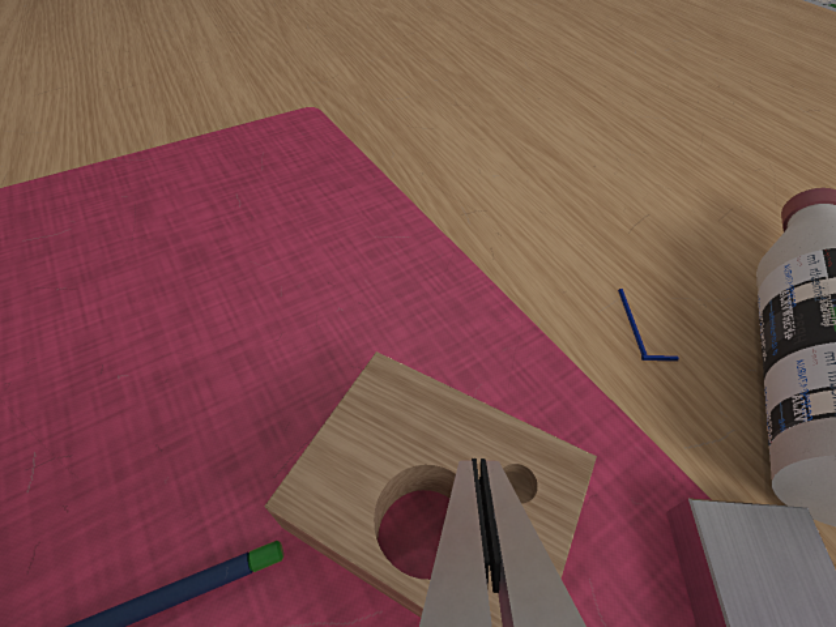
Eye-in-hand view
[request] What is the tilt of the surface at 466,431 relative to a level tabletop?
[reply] 0°
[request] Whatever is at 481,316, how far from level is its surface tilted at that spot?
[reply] 0°
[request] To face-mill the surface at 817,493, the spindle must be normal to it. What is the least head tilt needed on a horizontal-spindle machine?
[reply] 0°
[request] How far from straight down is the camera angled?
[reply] 39°
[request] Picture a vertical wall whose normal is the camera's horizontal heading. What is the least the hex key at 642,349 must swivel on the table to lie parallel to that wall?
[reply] 90°
